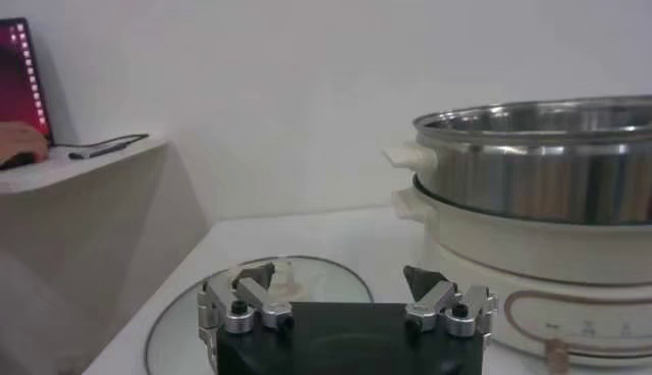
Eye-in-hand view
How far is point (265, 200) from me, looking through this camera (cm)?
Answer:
76.1
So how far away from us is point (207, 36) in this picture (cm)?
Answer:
66.0
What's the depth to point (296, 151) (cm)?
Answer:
72.5
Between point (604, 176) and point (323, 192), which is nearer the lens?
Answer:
point (604, 176)
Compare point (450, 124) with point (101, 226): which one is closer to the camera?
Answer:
point (450, 124)
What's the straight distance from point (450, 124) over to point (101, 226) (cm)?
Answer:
80.9
